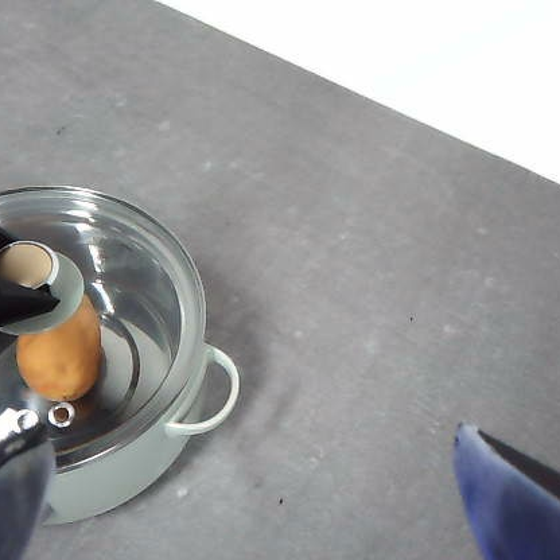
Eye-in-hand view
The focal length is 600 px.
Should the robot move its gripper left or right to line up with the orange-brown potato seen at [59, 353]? left
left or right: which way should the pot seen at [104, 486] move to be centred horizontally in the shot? right
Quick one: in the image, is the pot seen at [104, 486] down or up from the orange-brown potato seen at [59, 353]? down
